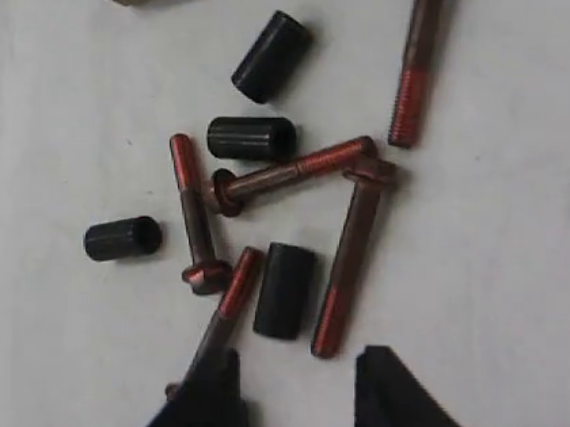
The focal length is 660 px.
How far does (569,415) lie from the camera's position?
7.67 inches

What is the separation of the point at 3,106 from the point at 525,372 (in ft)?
1.069

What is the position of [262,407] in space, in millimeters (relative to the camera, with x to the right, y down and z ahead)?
(-9, 75, 258)

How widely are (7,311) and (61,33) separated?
155mm

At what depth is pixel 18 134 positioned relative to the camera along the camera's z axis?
382 mm

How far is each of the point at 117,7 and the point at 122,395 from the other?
19.4cm

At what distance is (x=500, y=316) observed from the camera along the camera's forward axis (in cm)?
21.1

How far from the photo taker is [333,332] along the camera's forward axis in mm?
235

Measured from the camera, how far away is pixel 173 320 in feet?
0.962

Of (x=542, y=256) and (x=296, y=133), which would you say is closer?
(x=542, y=256)

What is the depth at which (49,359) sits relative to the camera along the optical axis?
338 mm

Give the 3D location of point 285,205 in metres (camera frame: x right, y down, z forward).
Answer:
(0.000, -0.003, 0.266)

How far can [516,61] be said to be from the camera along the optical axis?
0.721 feet

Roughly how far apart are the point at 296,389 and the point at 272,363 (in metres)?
0.015

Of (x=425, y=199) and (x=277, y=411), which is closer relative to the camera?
(x=425, y=199)

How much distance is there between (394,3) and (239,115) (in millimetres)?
79

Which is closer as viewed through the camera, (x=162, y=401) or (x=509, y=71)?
(x=509, y=71)

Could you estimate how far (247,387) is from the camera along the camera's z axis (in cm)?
26.5

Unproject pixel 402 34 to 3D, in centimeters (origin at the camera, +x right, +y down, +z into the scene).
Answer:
(4.3, -6.6, 24.6)

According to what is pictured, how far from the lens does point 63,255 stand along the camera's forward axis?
34.4 cm

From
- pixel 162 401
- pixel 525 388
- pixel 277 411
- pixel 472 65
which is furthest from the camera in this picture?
pixel 162 401

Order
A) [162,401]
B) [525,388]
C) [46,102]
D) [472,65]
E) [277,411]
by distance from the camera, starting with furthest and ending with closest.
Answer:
[46,102] > [162,401] > [277,411] > [472,65] > [525,388]

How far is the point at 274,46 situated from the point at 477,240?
10.9 cm
